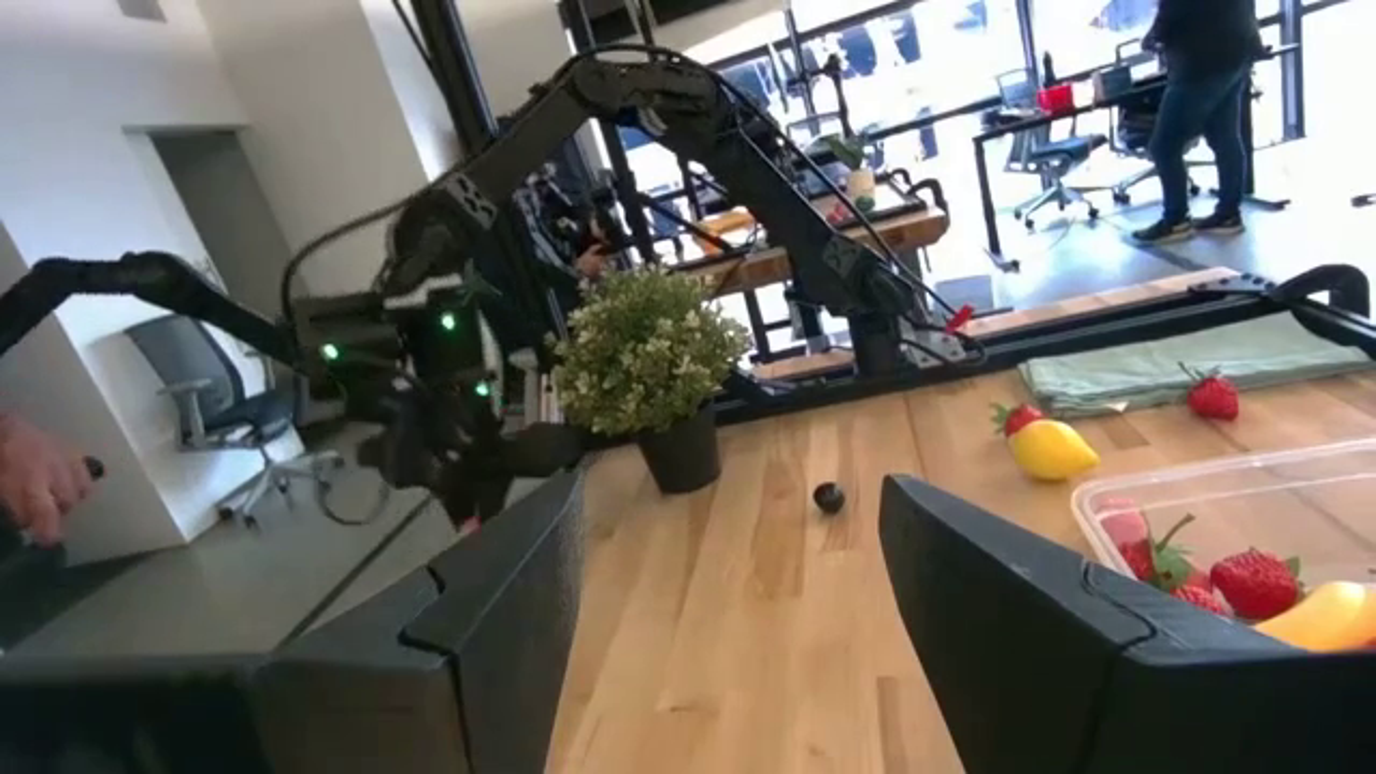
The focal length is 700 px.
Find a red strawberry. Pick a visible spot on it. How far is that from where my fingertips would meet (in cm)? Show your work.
Where the fingertips would meet: pixel (754, 504), depth ≈ 10.9 cm
Red strawberry: pixel (1254, 577), depth ≈ 34.0 cm
Forward = object depth − fingertip depth = 34.0 − 10.9 = 23.1 cm
Right of the fingertips ≈ 27.0 cm
Down from the fingertips ≈ 7.6 cm
Straight-line distance = √(forward² + right² + down²) = √(23.1² + 27.0² + 7.6²) = 36.3 cm
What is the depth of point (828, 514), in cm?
56.5
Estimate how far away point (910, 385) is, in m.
0.76
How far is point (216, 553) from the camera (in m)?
3.44
